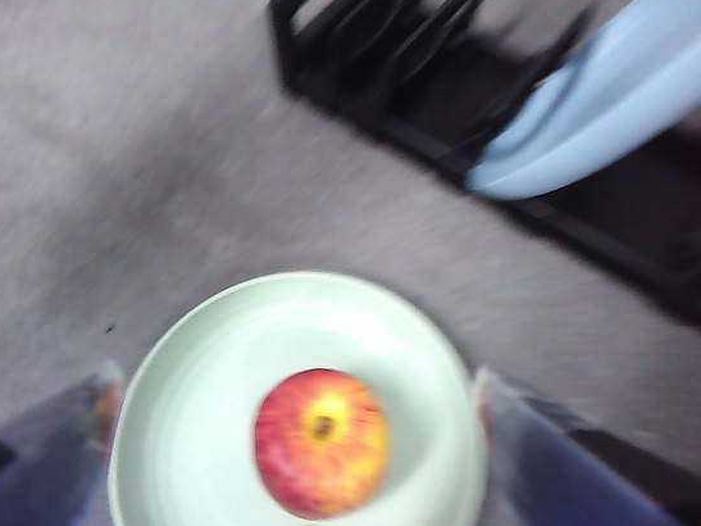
**Do you know how wide the apple at 321,427 is? In cm, please. Answer in JSON.**
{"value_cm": 6.1}

**Along the viewing direction, how far away is the plate at 195,516? In cm, please. Answer in JSON.**
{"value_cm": 31.4}

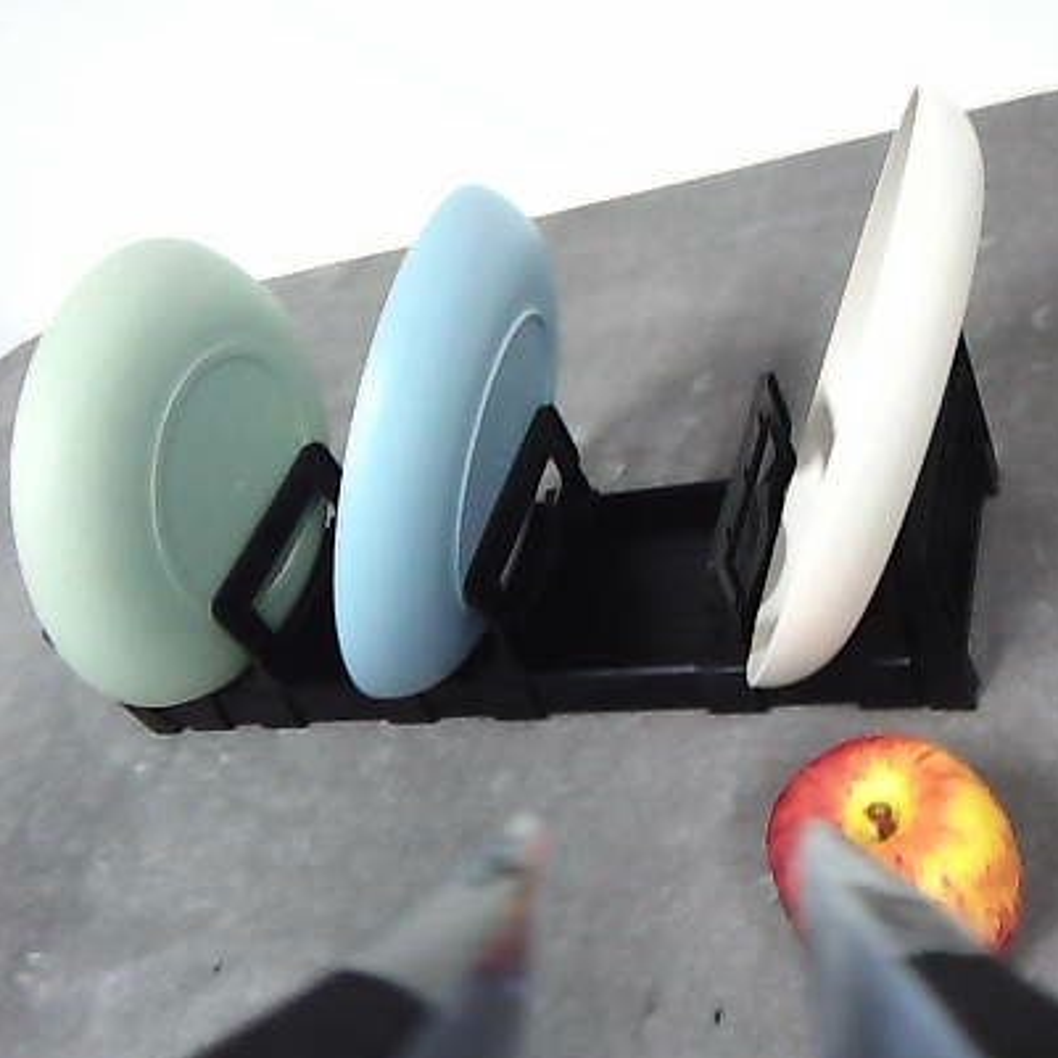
**Along the viewing direction, how far away is the apple at 906,798? In cm, please. Answer in JSON.**
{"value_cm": 33.3}

